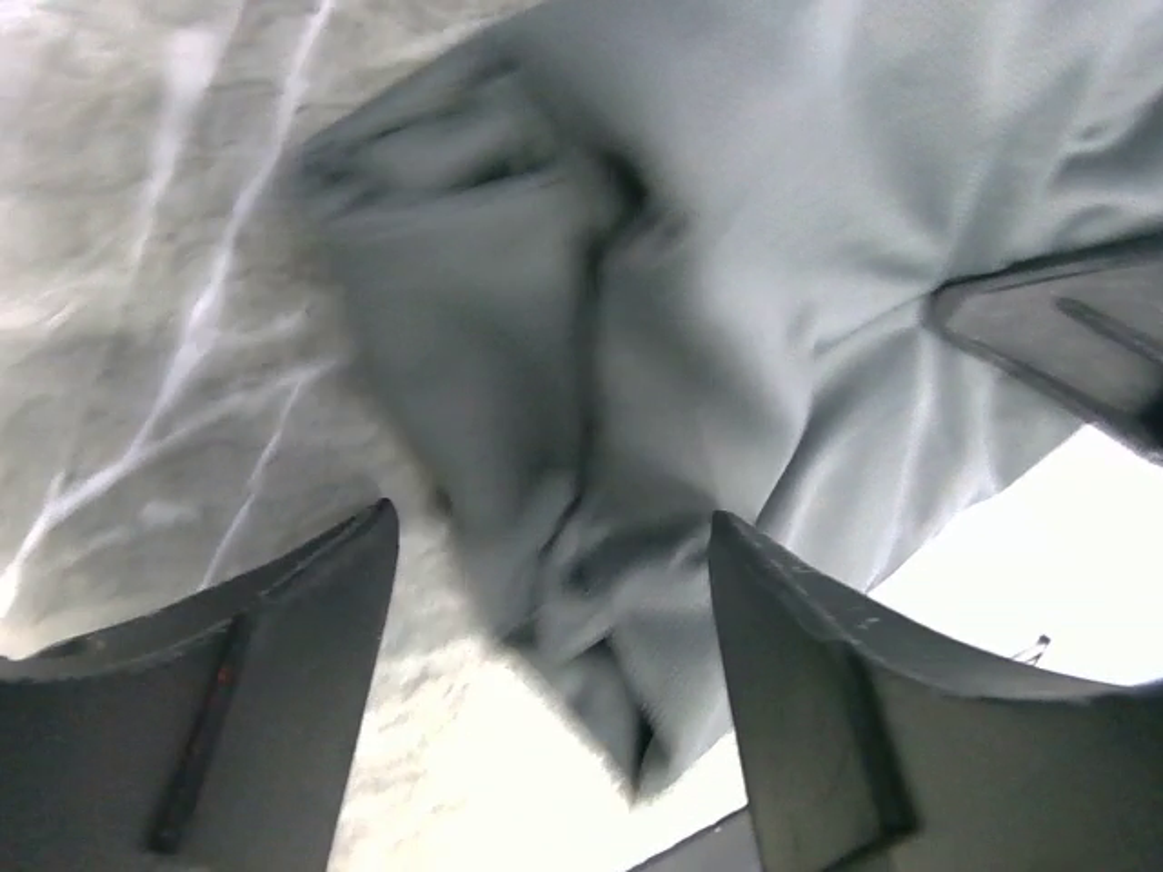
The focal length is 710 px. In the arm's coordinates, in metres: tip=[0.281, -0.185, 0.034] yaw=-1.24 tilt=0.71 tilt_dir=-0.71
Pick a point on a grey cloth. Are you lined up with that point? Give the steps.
Grey cloth: at (640, 237)
Spot straight below the gripper: (506, 485)
Offset right in the picture ≈ 0.026 m
Offset up in the picture ≈ 0.054 m
Picture right, in the arm's axes = (cos(yaw), sin(yaw)) = (cos(-1.24), sin(-1.24)) = (0.325, -0.946)
Picture up, in the arm's axes = (-sin(yaw), cos(yaw)) = (0.946, 0.325)
Move = offset right · picture right + offset up · picture up = 0.026 · (0.325, -0.946) + 0.054 · (0.946, 0.325) = (0.060, -0.007) m
Target = tip + move = (0.281, -0.185) + (0.060, -0.007) = (0.341, -0.192) m
Length of the move = √(0.060² + (-0.007)²) = 0.060 m
Lined up (within 0.02 m)? 0.060 ≥ 0.02, so no
